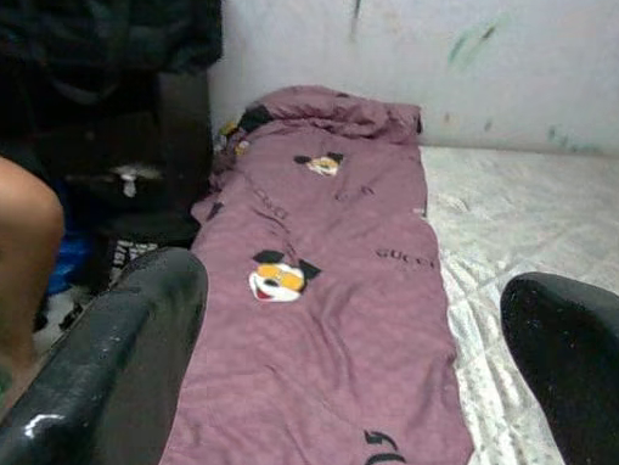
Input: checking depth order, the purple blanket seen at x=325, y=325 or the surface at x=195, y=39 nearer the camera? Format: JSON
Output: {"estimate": "purple blanket seen at x=325, y=325"}
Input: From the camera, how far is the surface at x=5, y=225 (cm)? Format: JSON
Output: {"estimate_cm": 84.8}
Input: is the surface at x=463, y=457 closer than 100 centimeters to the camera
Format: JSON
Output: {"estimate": true}
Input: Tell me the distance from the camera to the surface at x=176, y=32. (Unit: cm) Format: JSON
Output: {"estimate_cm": 95.5}
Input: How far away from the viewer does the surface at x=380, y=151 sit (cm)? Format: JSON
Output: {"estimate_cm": 123.3}
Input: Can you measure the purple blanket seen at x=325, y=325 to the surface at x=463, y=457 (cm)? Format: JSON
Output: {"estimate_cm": 25.2}
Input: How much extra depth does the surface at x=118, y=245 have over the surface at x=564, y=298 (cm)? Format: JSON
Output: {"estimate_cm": 102.9}
